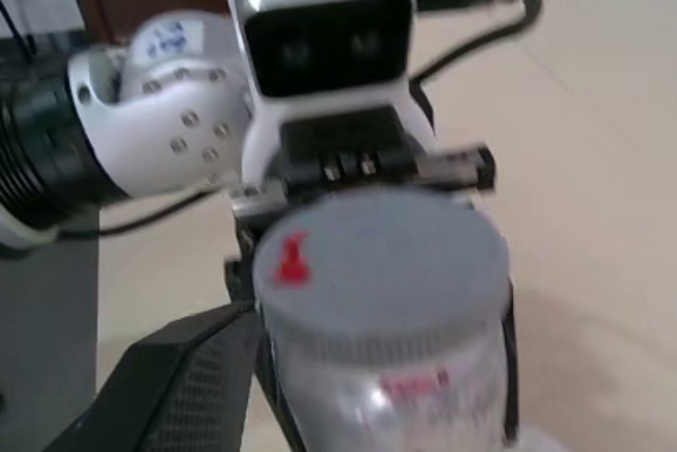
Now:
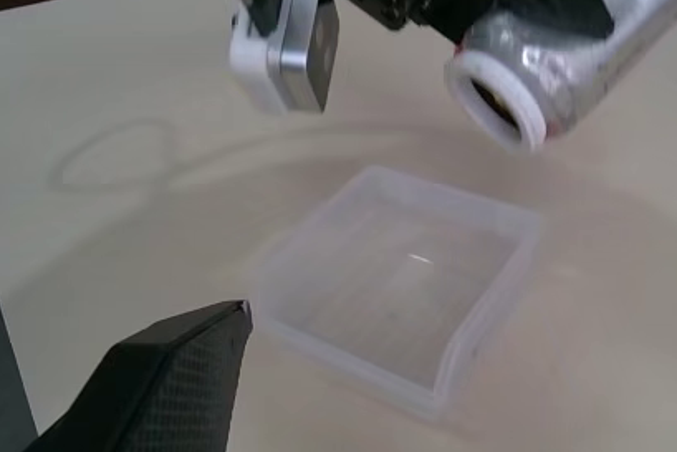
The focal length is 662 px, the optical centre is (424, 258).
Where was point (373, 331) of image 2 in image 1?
out of view
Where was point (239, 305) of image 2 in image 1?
on the gripper
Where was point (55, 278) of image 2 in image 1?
hidden
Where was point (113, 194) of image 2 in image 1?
hidden
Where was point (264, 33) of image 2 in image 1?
moved
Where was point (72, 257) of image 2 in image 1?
hidden
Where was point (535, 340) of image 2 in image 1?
out of view
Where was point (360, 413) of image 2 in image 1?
out of view
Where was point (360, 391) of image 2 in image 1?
out of view
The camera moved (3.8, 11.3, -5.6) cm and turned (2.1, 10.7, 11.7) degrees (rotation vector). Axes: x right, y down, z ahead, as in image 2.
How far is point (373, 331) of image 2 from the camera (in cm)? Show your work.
Match in image 1: out of view, so can't triangulate
Estimated depth ≈ 31.4 cm
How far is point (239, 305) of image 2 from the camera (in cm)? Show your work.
Match in image 1: it moves with the camera, so can't triangulate
Estimated depth ≈ 10.1 cm
